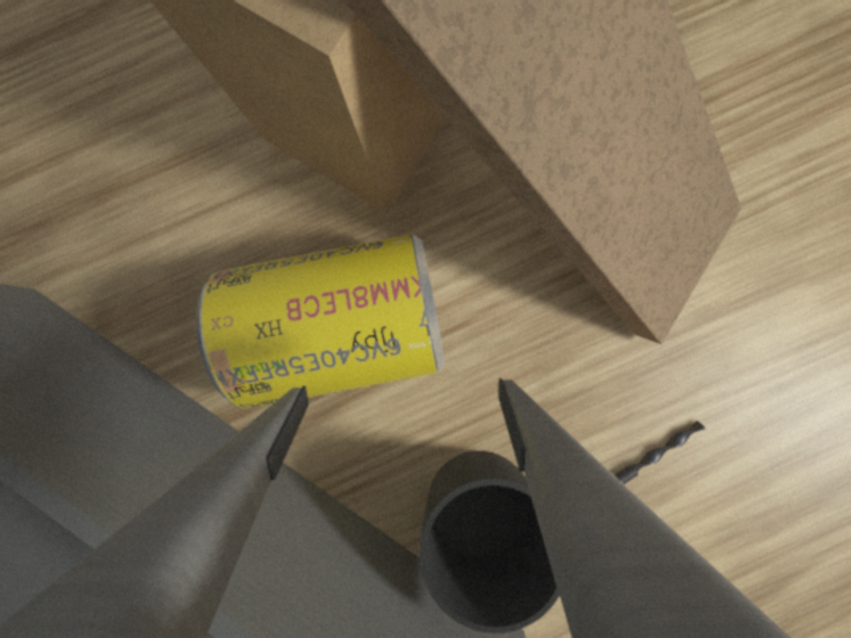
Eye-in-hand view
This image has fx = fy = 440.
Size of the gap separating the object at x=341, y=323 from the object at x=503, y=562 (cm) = 5
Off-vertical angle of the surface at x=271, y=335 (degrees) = 82
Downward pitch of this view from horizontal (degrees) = 86
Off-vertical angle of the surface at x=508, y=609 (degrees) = 1
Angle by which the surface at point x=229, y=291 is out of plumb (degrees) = 57
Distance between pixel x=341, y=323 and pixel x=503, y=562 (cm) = 16
